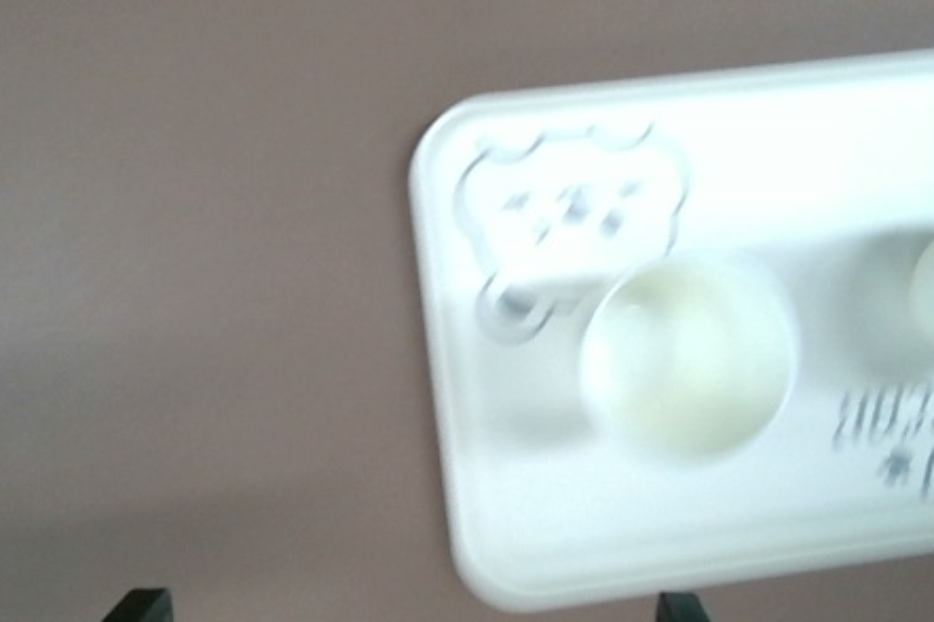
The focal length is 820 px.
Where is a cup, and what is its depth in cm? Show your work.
Location: (692, 339)
Edge pixels: (580, 357), (797, 357)
Size in pixels = 797 - 580 = 217 px
Actual size ≈ 9.1 cm
Depth = focal length * actual size / size in pixels = 820 * 9.1 / 217 = 34.4 cm
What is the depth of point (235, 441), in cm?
36.0
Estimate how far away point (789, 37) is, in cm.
36.6
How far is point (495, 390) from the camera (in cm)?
36.4
